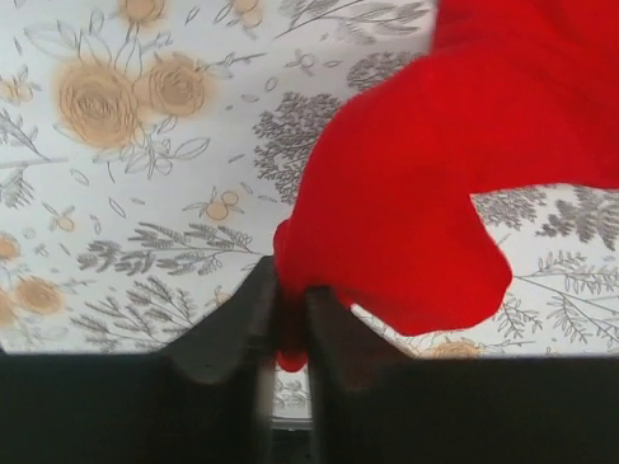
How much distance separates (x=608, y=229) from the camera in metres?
0.251

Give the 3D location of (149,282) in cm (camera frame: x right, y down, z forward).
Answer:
(-9.5, 3.0, 29.3)

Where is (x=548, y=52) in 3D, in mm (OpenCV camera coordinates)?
(96, -72, 199)

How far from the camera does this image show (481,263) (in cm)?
17.0

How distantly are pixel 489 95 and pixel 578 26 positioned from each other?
4.6 centimetres

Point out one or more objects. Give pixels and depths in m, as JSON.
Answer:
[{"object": "red t-shirt", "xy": [506, 129], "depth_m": 0.200}, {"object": "floral table", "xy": [87, 154], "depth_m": 0.250}]

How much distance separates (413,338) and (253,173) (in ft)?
0.456

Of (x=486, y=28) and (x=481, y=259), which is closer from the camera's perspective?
(x=481, y=259)

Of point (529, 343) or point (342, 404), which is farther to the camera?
point (529, 343)

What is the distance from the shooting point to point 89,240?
280 millimetres

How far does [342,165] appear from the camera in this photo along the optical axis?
15.1 cm

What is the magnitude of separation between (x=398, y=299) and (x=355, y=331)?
0.234 ft

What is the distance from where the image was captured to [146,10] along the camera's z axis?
0.210m

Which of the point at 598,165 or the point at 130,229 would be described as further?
the point at 130,229

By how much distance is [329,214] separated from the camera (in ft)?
0.483

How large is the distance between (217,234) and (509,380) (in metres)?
0.245

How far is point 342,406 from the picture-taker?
0.062m

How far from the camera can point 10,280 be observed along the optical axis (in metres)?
0.301
